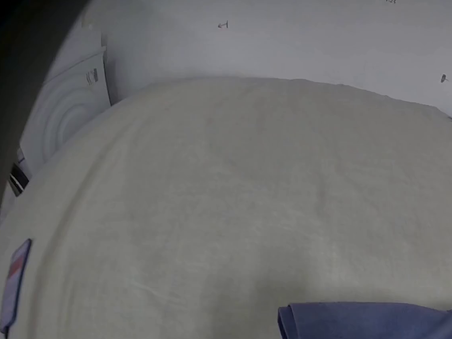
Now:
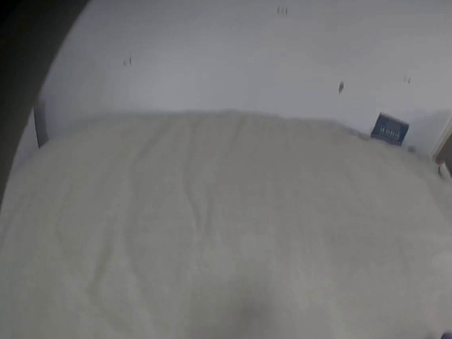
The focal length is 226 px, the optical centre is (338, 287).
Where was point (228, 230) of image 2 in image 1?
[435, 191]
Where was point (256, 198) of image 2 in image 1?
[437, 170]
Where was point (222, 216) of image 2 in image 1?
[422, 178]
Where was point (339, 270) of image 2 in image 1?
out of view
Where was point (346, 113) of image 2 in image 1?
[445, 103]
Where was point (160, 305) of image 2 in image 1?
[415, 242]
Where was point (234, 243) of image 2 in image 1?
[445, 203]
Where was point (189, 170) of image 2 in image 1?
[363, 132]
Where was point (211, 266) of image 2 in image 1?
[438, 218]
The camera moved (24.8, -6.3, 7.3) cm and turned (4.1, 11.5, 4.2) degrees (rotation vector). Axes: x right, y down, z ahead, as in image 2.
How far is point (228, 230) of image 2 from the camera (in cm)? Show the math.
Match in image 1: (435, 191)
Lens distortion: too large to triangulate
Depth ≈ 31.1 cm
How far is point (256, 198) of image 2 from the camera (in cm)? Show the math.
Match in image 1: (437, 170)
Lens distortion: too large to triangulate
Depth ≈ 37.0 cm
